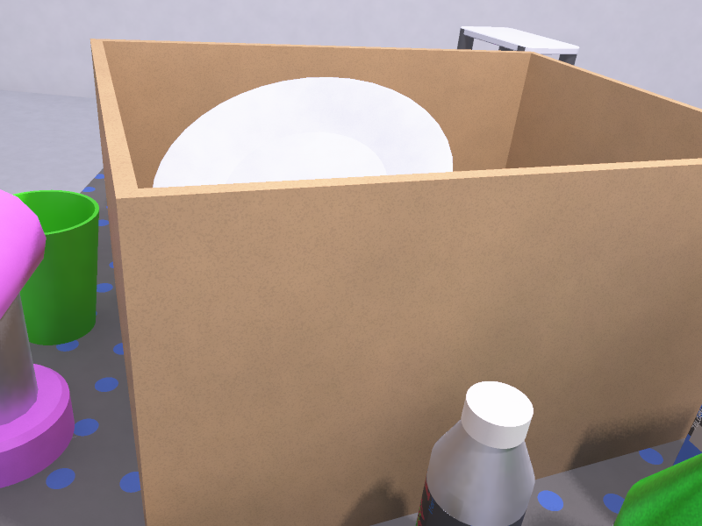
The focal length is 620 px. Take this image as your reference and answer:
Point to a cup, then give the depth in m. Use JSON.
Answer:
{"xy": [62, 267], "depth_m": 0.455}

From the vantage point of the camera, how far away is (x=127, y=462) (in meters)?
0.395

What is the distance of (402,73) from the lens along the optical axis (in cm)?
55.6

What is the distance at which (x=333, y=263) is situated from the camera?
0.268 metres

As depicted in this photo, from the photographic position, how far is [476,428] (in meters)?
0.274

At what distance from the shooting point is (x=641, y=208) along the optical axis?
0.324 metres

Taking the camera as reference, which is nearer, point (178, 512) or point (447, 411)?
point (178, 512)

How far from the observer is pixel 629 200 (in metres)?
0.317

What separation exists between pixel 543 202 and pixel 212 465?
20.3 centimetres

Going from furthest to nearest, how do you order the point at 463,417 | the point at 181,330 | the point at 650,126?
the point at 650,126
the point at 463,417
the point at 181,330

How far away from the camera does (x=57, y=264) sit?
45.1cm

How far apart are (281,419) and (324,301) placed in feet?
0.222

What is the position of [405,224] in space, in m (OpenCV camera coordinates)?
(0.024, -0.017, 0.272)

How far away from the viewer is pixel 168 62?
47.9 cm

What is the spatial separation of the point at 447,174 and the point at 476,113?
0.356 metres

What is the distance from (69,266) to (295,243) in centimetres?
27.5

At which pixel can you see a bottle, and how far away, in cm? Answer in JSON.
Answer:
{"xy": [482, 463], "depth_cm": 27.6}

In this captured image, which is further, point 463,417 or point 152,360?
point 463,417

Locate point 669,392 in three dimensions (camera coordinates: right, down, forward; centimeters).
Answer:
(21.7, 8.8, 42.3)
